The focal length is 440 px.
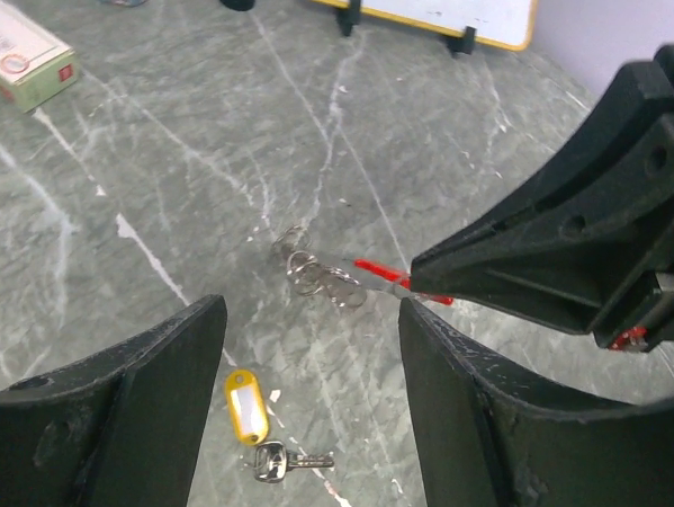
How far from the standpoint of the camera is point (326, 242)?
368mm

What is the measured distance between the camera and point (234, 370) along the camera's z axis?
0.983 feet

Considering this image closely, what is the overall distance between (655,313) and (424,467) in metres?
0.11

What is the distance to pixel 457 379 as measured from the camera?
83 mm

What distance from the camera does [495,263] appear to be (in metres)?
0.19

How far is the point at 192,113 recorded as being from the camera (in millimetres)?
388

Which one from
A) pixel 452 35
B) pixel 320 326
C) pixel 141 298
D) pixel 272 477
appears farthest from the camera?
pixel 452 35

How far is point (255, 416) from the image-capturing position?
286 millimetres

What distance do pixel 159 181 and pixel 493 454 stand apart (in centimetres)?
33.9

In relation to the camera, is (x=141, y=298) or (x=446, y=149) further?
(x=446, y=149)

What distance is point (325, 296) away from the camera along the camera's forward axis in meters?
0.34

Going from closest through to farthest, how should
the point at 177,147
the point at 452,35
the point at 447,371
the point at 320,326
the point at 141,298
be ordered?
the point at 447,371 → the point at 141,298 → the point at 320,326 → the point at 177,147 → the point at 452,35

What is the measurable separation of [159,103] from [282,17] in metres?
0.19

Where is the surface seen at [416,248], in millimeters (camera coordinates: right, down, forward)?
(71, -4, 394)

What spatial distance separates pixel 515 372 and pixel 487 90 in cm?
52.3

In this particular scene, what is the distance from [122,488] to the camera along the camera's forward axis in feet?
0.27

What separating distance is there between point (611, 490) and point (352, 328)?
0.30 m

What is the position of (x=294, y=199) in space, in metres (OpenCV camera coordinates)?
(-0.037, -0.046, 0.378)

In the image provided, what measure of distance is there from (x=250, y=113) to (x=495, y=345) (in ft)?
0.98

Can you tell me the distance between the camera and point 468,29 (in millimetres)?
521

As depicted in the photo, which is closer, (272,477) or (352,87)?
(272,477)

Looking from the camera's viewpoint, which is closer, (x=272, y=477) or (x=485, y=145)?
(x=272, y=477)

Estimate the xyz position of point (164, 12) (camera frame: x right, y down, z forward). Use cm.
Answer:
(-17.2, -24.0, 43.5)
